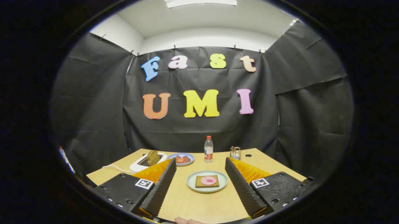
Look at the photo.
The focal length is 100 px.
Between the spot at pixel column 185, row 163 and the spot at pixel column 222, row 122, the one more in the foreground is the spot at pixel column 185, row 163.
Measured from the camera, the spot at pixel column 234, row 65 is 1041 mm away.
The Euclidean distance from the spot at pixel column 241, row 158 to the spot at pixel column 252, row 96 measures 730 mm.
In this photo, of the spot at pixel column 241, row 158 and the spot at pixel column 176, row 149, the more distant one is the spot at pixel column 176, row 149.
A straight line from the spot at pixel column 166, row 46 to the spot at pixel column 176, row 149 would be 1497 mm long.
